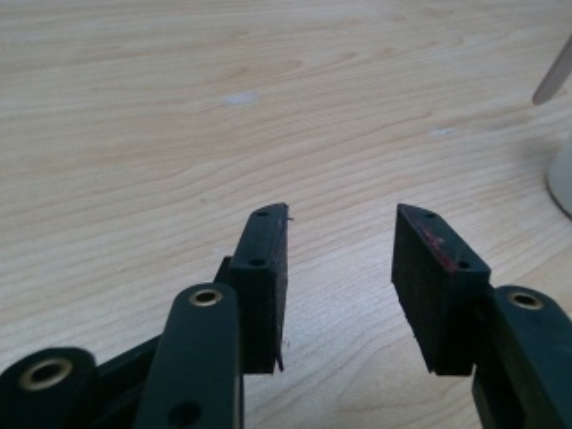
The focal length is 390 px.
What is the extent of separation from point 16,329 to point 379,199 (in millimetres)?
153

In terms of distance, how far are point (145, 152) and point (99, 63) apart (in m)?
0.110

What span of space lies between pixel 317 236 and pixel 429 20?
31.1cm

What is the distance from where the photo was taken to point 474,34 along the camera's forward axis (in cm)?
35.4

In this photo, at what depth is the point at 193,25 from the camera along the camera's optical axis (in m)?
0.322

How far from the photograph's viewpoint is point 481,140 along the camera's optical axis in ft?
0.754

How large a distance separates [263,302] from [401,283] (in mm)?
39

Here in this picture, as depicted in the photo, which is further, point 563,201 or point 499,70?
point 499,70

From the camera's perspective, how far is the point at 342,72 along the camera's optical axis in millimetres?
280

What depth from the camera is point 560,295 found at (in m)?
0.152

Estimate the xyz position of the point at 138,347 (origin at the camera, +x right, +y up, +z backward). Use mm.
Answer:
(-25, -23, -67)

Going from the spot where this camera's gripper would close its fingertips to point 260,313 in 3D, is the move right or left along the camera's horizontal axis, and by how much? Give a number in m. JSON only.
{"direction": "left", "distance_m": 0.020}

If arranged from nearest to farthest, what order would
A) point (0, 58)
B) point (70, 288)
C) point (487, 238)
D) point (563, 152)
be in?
point (70, 288), point (487, 238), point (563, 152), point (0, 58)

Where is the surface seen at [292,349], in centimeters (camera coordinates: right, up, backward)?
(0.2, -4.6, -13.2)

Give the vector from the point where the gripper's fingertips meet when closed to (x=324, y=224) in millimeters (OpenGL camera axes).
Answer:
(2, 3, -61)

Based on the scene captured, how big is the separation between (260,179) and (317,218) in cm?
3.7

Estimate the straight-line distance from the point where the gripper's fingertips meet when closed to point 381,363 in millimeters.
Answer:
50

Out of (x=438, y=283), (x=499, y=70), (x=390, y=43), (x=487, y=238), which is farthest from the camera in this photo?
(x=390, y=43)

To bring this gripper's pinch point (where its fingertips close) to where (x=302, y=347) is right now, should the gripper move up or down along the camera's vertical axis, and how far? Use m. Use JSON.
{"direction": "down", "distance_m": 0.038}

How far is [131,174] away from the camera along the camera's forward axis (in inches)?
7.48

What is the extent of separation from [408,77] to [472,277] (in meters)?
0.247

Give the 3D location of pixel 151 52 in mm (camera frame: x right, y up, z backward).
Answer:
(-97, 116, -282)

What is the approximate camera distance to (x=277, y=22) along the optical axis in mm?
341

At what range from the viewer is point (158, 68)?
0.266 meters

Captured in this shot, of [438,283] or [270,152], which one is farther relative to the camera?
[270,152]

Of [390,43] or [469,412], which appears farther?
[390,43]

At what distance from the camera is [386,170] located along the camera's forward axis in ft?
0.668
